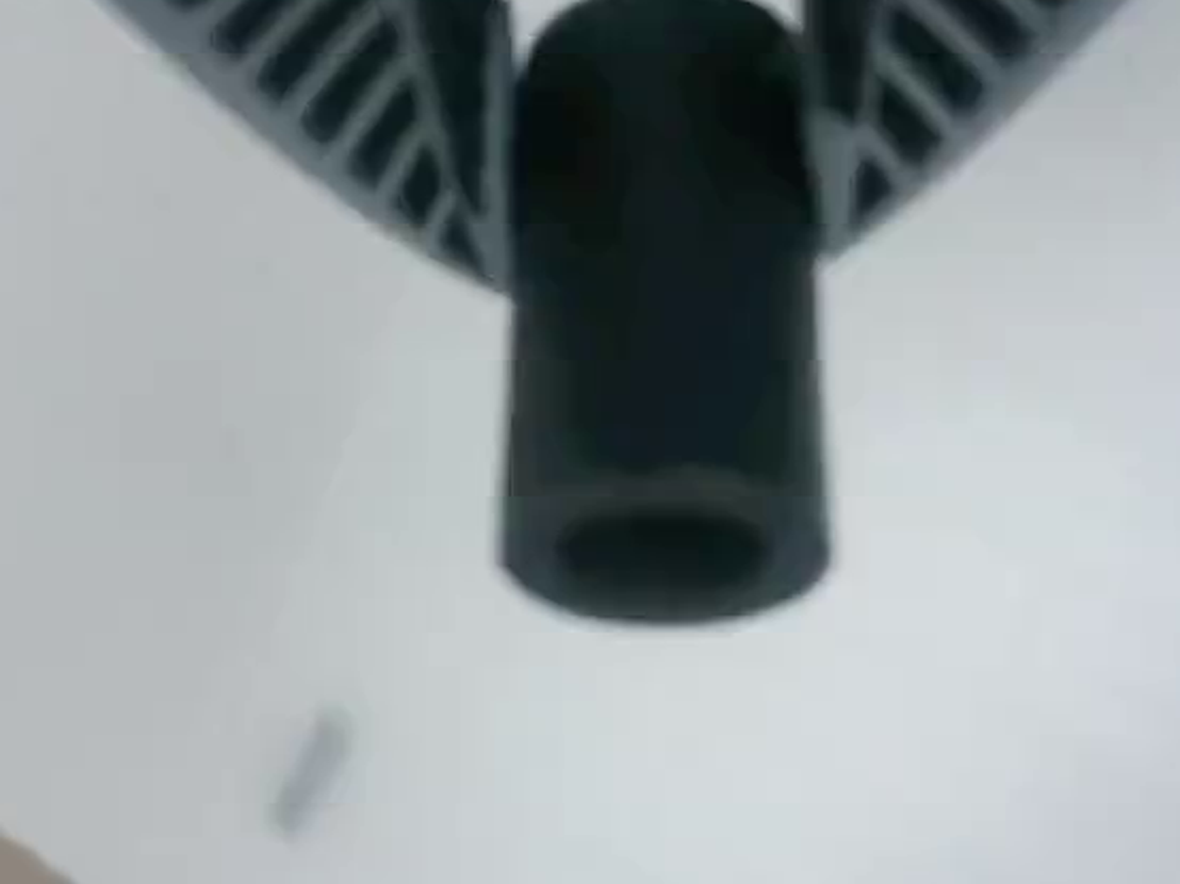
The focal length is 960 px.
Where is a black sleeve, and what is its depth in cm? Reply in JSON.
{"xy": [665, 344], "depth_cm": 10.1}
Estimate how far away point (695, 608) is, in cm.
11.7
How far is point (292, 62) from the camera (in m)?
0.09
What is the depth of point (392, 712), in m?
0.31
